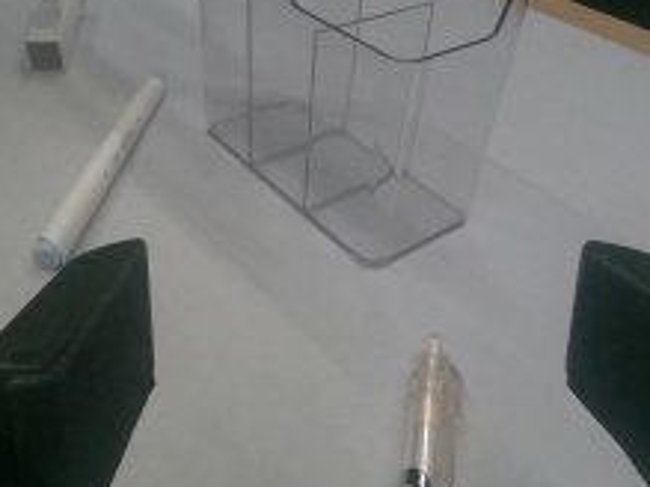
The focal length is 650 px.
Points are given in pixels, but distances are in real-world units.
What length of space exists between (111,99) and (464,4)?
19.2 cm

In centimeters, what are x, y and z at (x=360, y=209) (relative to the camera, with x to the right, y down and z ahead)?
(1.3, -1.3, 24.4)

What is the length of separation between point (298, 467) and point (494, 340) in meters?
0.09

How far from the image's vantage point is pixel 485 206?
29.2 cm

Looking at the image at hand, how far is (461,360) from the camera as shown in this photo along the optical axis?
22.3 cm

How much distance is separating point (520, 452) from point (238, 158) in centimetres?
17.9

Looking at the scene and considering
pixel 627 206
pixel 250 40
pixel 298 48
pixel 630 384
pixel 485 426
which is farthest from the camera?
pixel 627 206

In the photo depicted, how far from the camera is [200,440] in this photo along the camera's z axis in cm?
19.0

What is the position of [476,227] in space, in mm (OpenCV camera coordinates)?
(64, -7, 280)

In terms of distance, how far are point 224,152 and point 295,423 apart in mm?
154

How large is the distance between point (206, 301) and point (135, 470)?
0.226ft

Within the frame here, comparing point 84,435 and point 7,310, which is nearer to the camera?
point 84,435

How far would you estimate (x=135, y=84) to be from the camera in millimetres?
351

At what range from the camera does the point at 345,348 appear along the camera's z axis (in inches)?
8.74

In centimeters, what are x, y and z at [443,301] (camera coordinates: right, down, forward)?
(4.4, 2.2, 24.4)

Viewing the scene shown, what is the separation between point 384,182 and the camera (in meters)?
0.23

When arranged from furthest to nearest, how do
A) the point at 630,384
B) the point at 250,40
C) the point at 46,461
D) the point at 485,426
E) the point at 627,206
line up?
the point at 627,206, the point at 250,40, the point at 485,426, the point at 630,384, the point at 46,461

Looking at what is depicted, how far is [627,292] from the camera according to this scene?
88 mm

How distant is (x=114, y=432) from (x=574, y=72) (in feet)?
1.30

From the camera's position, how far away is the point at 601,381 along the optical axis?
9.4cm

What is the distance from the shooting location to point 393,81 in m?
0.20

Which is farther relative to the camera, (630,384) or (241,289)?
(241,289)
